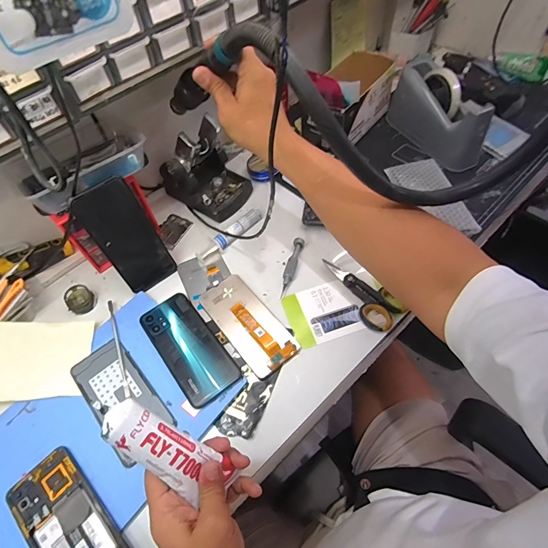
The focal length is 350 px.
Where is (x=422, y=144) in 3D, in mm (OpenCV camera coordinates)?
(288, -248, 686)

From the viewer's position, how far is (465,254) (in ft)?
1.169

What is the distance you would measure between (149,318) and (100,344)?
76 mm

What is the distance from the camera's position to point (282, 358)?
17.80 inches

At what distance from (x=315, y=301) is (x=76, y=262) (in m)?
0.396

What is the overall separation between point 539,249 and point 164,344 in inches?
39.30

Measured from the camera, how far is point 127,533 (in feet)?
1.180

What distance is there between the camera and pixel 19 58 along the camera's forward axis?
0.177 m

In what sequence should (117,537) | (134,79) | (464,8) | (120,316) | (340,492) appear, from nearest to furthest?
(117,537)
(134,79)
(120,316)
(340,492)
(464,8)

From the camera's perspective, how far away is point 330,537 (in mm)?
422

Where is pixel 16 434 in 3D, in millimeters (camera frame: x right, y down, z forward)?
(-313, 197, 407)

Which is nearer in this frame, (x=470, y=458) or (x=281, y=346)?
(x=281, y=346)

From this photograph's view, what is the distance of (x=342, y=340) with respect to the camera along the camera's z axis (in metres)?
0.471

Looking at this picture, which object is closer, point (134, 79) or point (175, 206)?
point (134, 79)

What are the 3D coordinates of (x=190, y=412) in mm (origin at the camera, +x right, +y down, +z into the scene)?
(-103, 172, 416)

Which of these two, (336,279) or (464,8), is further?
(464,8)

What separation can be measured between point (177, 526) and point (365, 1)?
0.976 meters

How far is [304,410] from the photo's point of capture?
0.432 meters

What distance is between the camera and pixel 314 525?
51.7 centimetres

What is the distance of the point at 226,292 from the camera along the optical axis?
51.3 centimetres

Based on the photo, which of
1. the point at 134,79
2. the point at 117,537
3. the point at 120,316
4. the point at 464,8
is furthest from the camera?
the point at 464,8

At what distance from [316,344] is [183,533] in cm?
26.2

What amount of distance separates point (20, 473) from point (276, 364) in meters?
0.321
